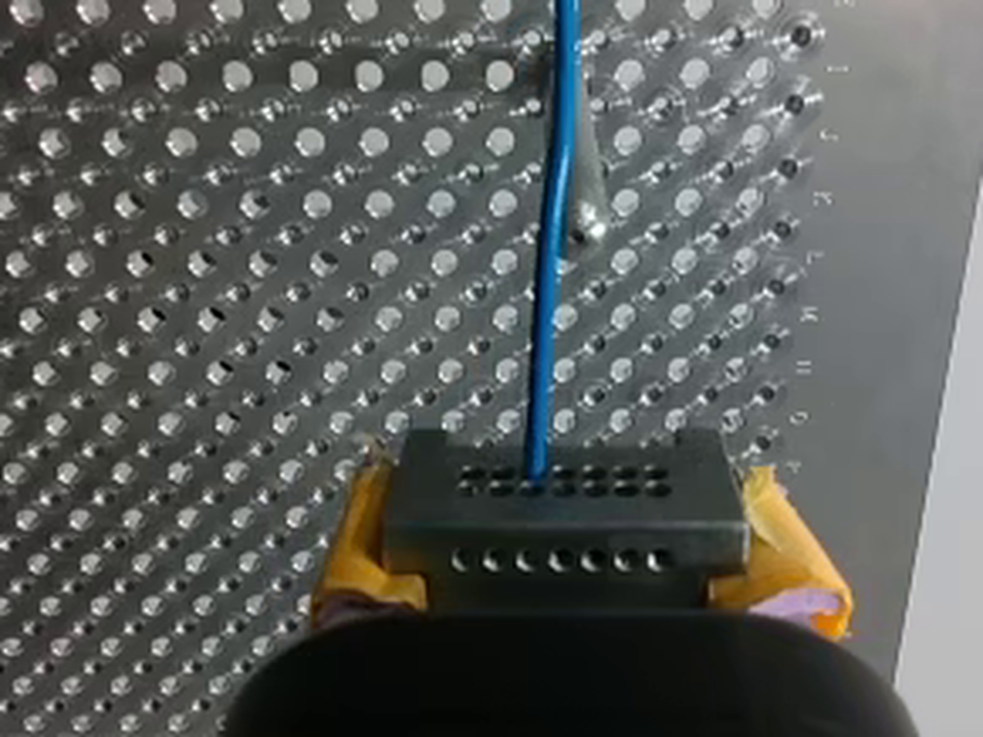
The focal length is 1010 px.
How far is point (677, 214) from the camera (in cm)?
33.0
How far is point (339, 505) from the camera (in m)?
0.378
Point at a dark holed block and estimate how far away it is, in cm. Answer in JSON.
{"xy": [606, 539], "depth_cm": 11.5}
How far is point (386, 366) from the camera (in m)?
0.355
